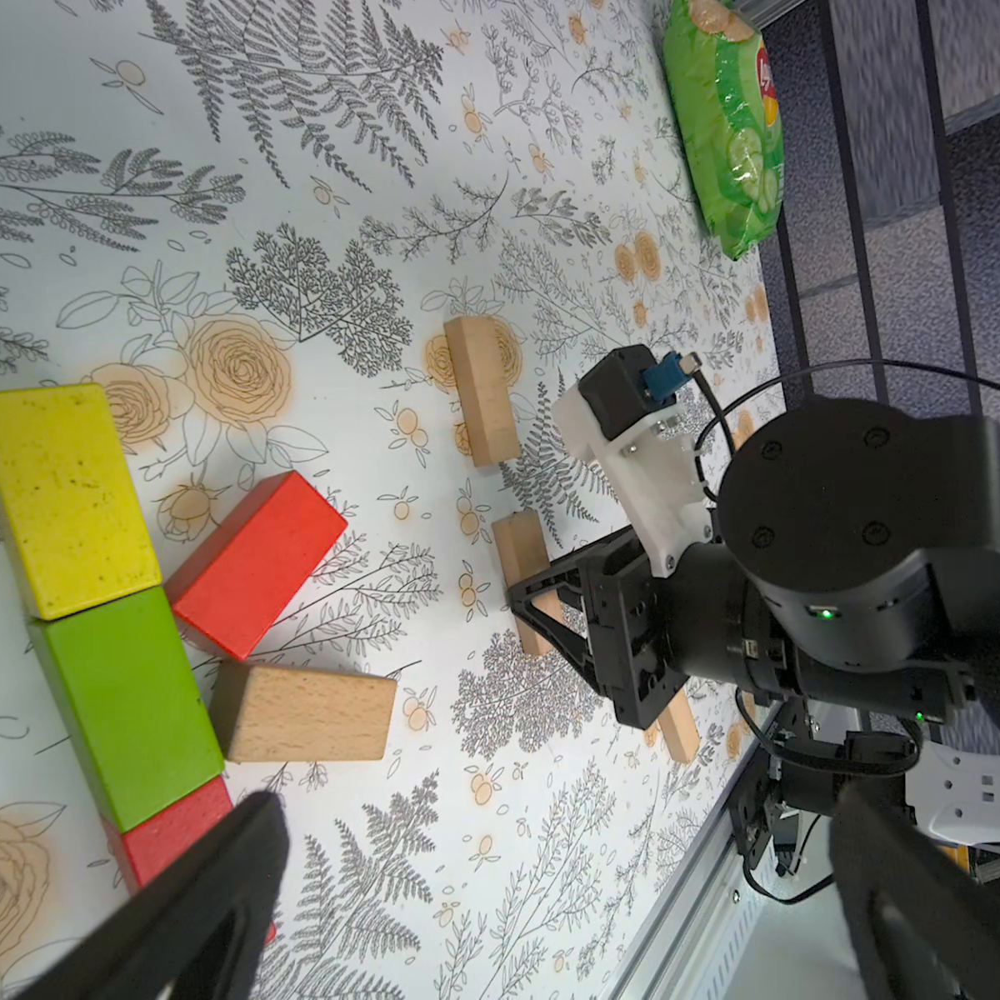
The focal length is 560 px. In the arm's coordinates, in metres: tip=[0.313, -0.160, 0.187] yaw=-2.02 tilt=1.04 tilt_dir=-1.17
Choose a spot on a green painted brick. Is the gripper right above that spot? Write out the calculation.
Green painted brick: pixel (111, 654)
Where the gripper would land: (235, 733)
Gap right in the picture ≈ -0.037 m
Gap up in the picture ≈ 0.024 m
Picture right, in the arm's axes = (cos(yaw), sin(yaw)) = (cos(-2.02), sin(-2.02)) = (-0.434, -0.901)
Picture up, in the arm's axes = (-sin(yaw), cos(yaw)) = (0.901, -0.434)
Move = gap right · picture right + gap up · picture up = -0.037 · (-0.434, -0.901) + 0.024 · (0.901, -0.434) = (0.038, 0.023) m
Goal = tip + move = (0.313, -0.160) + (0.038, 0.023) = (0.351, -0.137) m
Distance to move = √(0.038² + 0.023²) = 0.044 m
Lined up (within 0.02 m)? 0.044 ≥ 0.02, so no
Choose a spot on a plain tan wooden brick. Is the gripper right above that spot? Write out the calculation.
Plain tan wooden brick: pixel (283, 713)
Where the gripper would land: (235, 733)
Gap right in the picture ≈ 0.015 m
Gap up in the picture ≈ 0.004 m
Picture right, in the arm's axes = (cos(yaw), sin(yaw)) = (cos(-2.02), sin(-2.02)) = (-0.434, -0.901)
Picture up, in the arm's axes = (-sin(yaw), cos(yaw)) = (0.901, -0.434)
Move = gap right · picture right + gap up · picture up = 0.015 · (-0.434, -0.901) + 0.004 · (0.901, -0.434) = (-0.003, -0.015) m
Goal = tip + move = (0.313, -0.160) + (-0.003, -0.015) = (0.310, -0.175) m
Distance to move = √((-0.003)² + (-0.015)²) = 0.015 m
Lined up (within 0.02 m)? 0.015 < 0.02, so yes
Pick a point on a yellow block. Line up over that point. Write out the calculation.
Yellow block: pixel (44, 439)
Where the gripper would land: (235, 733)
Gap right in the picture ≈ -0.061 m
Gap up in the picture ≈ 0.078 m
Picture right, in the arm's axes = (cos(yaw), sin(yaw)) = (cos(-2.02), sin(-2.02)) = (-0.434, -0.901)
Picture up, in the arm's axes = (-sin(yaw), cos(yaw)) = (0.901, -0.434)
Move = gap right · picture right + gap up · picture up = -0.061 · (-0.434, -0.901) + 0.078 · (0.901, -0.434) = (0.097, 0.021) m
Goal = tip + move = (0.313, -0.160) + (0.097, 0.021) = (0.410, -0.139) m
Distance to move = √(0.097² + 0.021²) = 0.099 m
Lined up already (within 0.02 m)? 0.099 ≥ 0.02, so no
